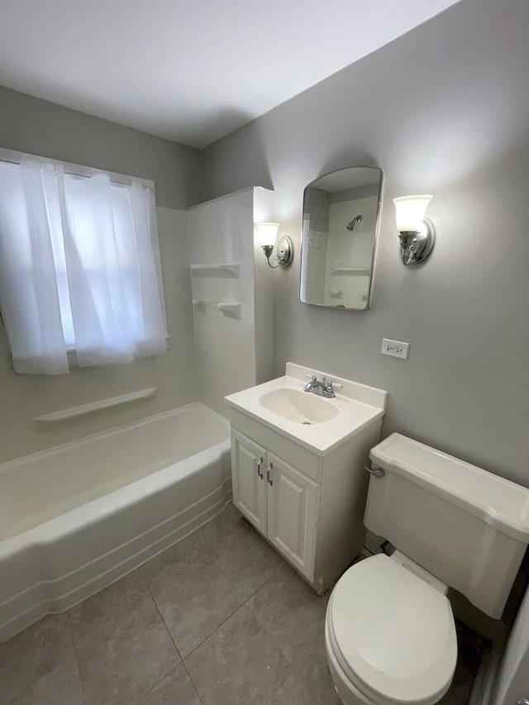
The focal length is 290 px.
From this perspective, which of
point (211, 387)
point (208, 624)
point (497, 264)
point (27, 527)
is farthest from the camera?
point (211, 387)

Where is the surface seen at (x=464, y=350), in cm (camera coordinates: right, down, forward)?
(79, -1, 114)

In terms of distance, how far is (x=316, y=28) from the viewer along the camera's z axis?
1.11 m

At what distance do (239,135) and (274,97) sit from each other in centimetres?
40

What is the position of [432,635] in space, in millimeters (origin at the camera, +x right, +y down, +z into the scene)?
(513, 864, 882)

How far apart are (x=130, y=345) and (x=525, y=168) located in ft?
6.94

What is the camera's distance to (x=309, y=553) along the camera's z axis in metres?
1.29

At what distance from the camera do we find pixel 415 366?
51.0 inches

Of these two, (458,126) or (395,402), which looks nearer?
(458,126)

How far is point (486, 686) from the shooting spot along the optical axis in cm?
98

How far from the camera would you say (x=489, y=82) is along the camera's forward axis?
3.17 ft

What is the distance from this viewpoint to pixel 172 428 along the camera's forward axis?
92.9 inches

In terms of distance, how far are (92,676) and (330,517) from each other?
109 cm

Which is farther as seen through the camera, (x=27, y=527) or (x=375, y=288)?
(x=27, y=527)

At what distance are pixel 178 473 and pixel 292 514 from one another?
69cm

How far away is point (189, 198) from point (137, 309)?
95 centimetres

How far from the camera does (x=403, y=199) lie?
1.07 metres

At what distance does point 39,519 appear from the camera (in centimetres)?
174

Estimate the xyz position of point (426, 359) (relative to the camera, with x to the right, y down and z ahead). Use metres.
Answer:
(0.70, 0.03, 1.25)

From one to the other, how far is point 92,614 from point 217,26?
8.22 feet

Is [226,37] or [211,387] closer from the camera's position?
[226,37]

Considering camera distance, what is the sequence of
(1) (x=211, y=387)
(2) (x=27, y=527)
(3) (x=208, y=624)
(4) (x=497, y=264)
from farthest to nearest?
1. (1) (x=211, y=387)
2. (2) (x=27, y=527)
3. (3) (x=208, y=624)
4. (4) (x=497, y=264)

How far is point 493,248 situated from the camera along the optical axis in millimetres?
1030
